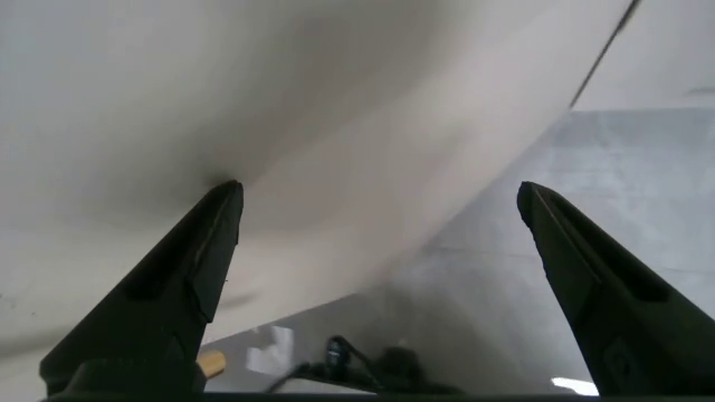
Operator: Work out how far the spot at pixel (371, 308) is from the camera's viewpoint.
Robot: 74.8 cm
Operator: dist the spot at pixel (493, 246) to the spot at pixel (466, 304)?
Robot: 11.9 cm
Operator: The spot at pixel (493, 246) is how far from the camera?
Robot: 67.6 cm
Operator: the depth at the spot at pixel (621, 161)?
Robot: 61.8 cm
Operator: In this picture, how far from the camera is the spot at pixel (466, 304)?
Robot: 68.1 cm
